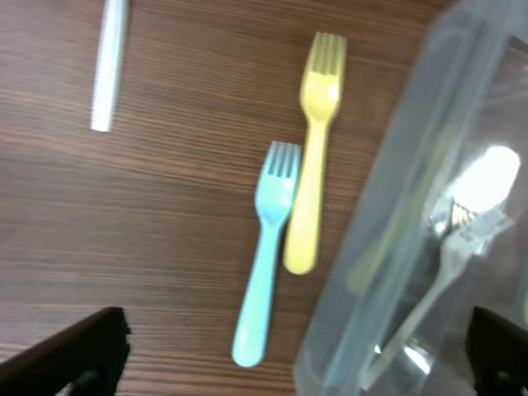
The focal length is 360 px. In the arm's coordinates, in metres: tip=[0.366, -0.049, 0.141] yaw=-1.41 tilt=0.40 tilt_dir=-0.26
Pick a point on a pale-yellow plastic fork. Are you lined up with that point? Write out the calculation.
Pale-yellow plastic fork: at (323, 75)
Going straight down, the gripper lands at: (258, 226)
Error right in the picture ≈ 0.043 m
Error up in the picture ≈ 0.102 m
Picture right, in the arm's axes = (cos(yaw), sin(yaw)) = (cos(-1.41), sin(-1.41)) = (0.160, -0.987)
Picture up, in the arm's axes = (-sin(yaw), cos(yaw)) = (0.987, 0.160)
Move = error right × picture right + error up × picture up = 0.043 × (0.160, -0.987) + 0.102 × (0.987, 0.160) = (0.108, -0.026) m
Goal = tip + move = (0.366, -0.049) + (0.108, -0.026) = (0.474, -0.075) m
Length of the move = √(0.108² + (-0.026)²) = 0.111 m
Lined up (within 0.02 m)? 0.111 ≥ 0.02, so no
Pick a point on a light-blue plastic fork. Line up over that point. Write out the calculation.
Light-blue plastic fork: at (272, 199)
Going straight down, the gripper lands at: (258, 226)
Error right in the picture ≈ 0.009 m
Error up in the picture ≈ 0.019 m
Picture right, in the arm's axes = (cos(yaw), sin(yaw)) = (cos(-1.41), sin(-1.41)) = (0.160, -0.987)
Picture up, in the arm's axes = (-sin(yaw), cos(yaw)) = (0.987, 0.160)
Move = error right × picture right + error up × picture up = 0.009 × (0.160, -0.987) + 0.019 × (0.987, 0.160) = (0.020, -0.006) m
Goal = tip + move = (0.366, -0.049) + (0.020, -0.006) = (0.386, -0.055) m
Length of the move = √(0.020² + (-0.006)²) = 0.021 m
Lined up before the move (within 0.02 m)? 0.021 ≥ 0.02, so no
